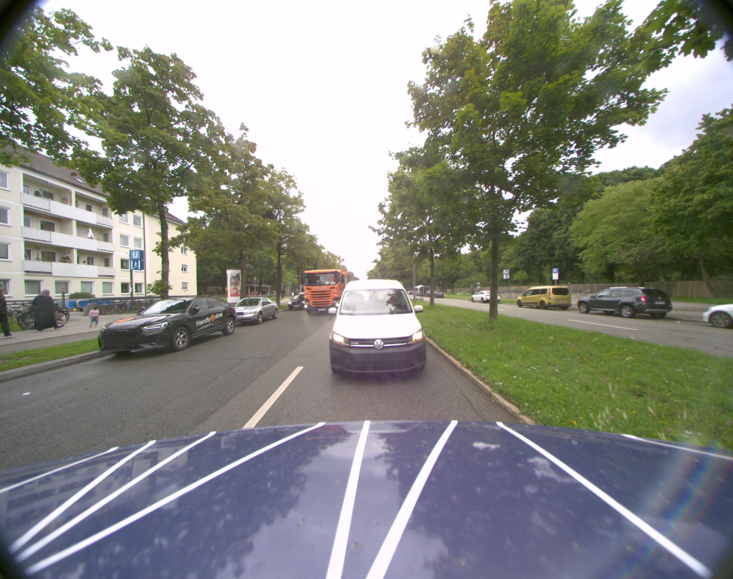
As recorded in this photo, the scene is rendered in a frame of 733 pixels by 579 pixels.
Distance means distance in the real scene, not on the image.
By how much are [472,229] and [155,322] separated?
1009 centimetres

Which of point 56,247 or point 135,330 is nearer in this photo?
point 135,330

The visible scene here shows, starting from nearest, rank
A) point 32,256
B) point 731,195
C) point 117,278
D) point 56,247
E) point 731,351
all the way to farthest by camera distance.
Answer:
point 731,351 < point 731,195 < point 32,256 < point 56,247 < point 117,278

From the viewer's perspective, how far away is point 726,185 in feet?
42.7

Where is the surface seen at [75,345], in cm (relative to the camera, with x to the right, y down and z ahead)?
(-965, 176, 850)

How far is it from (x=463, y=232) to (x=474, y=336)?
4001 millimetres

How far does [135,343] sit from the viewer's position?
6538 millimetres

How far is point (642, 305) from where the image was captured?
13.1 m

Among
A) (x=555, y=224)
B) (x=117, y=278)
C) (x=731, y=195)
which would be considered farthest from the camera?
(x=555, y=224)

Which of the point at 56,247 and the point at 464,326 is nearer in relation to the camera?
the point at 464,326

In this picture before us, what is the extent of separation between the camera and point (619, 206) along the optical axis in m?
29.1

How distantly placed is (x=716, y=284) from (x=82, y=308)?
184 ft

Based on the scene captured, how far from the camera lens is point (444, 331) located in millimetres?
8439

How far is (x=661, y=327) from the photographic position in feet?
35.6

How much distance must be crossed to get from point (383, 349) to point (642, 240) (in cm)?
3952

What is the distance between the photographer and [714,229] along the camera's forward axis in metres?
15.2

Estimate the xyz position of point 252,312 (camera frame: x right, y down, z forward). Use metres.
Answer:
(-5.70, 1.00, 12.76)

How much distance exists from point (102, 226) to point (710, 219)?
49.5m

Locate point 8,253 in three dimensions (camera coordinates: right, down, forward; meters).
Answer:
(-29.64, -3.17, 21.21)

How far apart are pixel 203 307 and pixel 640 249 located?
3556cm

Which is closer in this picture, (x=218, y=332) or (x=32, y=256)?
(x=218, y=332)

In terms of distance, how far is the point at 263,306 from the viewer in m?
13.8

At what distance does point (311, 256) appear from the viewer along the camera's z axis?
88.4 ft
